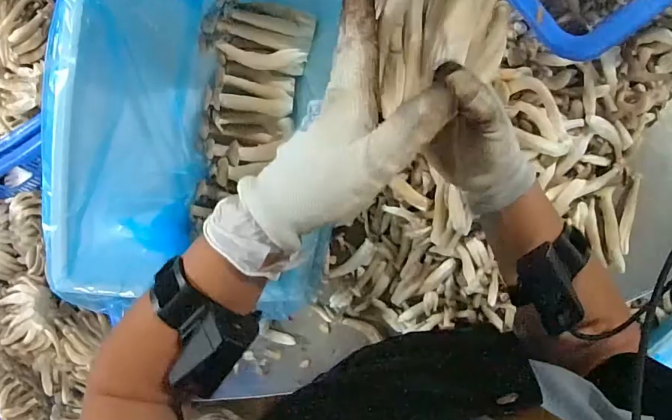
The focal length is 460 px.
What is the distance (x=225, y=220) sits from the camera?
0.899 ft

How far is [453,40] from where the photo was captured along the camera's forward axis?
0.938ft

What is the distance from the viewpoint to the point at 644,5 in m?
0.392

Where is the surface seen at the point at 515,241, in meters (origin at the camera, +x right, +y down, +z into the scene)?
(0.147, 0.030, 0.360)

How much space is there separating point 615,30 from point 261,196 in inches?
16.46

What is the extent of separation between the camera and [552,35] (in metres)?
0.422

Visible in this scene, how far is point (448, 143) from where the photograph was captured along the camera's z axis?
35.2 cm

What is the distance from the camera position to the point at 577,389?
0.278 metres

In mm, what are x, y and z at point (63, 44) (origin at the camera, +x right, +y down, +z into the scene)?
(-254, -151, 359)

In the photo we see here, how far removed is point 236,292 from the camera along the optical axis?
0.291 meters

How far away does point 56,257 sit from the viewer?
0.436 m

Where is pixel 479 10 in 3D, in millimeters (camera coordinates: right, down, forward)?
(104, -133, 289)

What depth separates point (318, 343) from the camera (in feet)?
2.219
